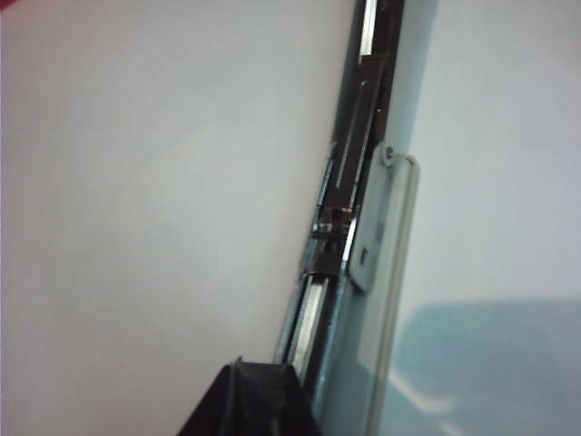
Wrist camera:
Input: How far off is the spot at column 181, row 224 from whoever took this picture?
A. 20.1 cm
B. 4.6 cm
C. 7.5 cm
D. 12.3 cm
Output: A. 20.1 cm
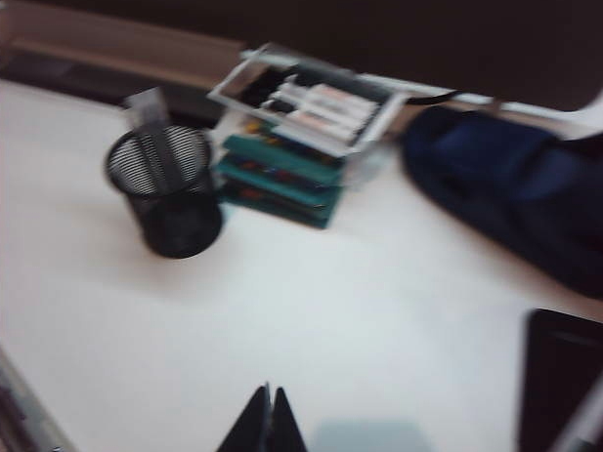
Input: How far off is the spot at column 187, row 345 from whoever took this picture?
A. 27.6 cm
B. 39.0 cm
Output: B. 39.0 cm
